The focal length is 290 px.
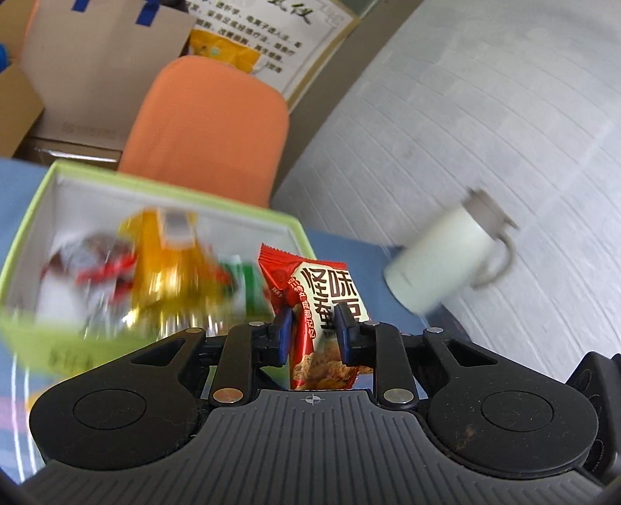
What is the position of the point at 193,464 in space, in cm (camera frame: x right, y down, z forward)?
(-2.2, 4.0, 3.8)

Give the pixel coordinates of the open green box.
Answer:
(23, 249)

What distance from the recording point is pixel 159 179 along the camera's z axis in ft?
1.81

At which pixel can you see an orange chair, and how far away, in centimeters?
[210,124], 56.0 centimeters

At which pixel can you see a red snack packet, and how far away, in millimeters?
(322, 303), 147 millimeters

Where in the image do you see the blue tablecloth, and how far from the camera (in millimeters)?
[349,249], 576 millimeters

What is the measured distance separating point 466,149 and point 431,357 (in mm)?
666

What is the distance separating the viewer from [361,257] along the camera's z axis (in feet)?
1.91

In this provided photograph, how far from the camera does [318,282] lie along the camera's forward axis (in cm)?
15.3

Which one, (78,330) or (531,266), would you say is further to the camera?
(531,266)

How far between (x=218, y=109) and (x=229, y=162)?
128 millimetres

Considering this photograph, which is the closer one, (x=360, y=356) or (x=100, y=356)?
(x=360, y=356)

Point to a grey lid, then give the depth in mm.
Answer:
[485,213], 445 mm

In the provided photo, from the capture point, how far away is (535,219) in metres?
0.46

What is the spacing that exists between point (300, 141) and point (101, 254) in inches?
39.40

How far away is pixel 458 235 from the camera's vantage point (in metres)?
0.47

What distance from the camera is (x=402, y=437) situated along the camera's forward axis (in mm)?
47

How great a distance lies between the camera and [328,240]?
0.56 metres

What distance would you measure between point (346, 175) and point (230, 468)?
36.05 inches

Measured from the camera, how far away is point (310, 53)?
828mm

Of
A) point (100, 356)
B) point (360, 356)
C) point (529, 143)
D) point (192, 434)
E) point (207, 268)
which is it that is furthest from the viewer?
point (529, 143)

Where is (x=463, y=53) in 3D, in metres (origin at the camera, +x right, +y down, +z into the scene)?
(0.417, -0.542, 0.610)
